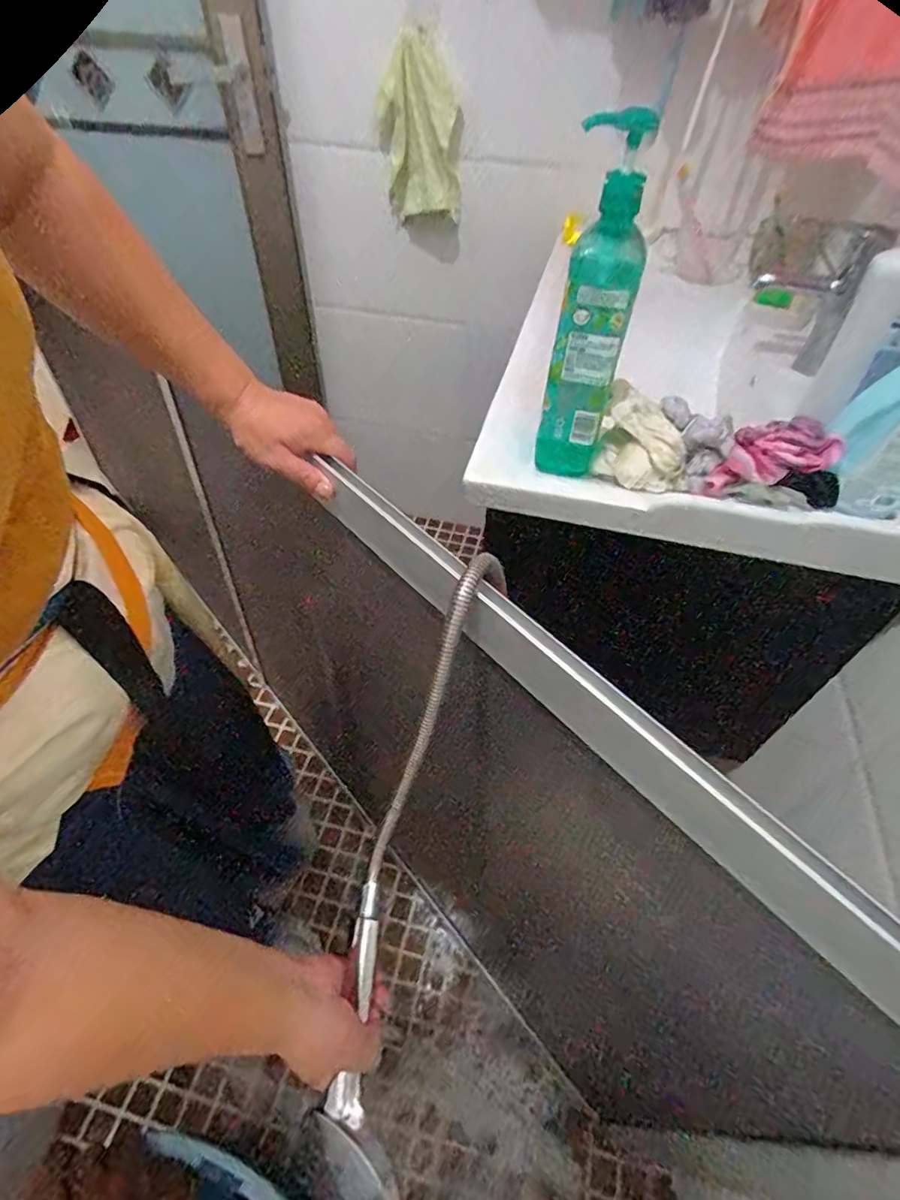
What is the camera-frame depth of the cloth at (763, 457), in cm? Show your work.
Edges: (703, 477), (842, 455)
Real size across the line of sight: about 13.3 cm
Size in the image = sqrt((842 - 703)^2 + (477 - 455)^2) = 141 px
Focal length: about 550 px
Depth = focal length * real size / size in the image = 550 * 13.3 / 141 = 51.9 cm
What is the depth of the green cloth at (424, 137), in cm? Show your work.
Edges: (418, 26), (418, 218)
Real size across the line of sight: about 35.1 cm
Size in the image = 218 - 26 = 192 px
Depth = focal length * real size / size in the image = 550 * 35.1 / 192 = 100.5 cm
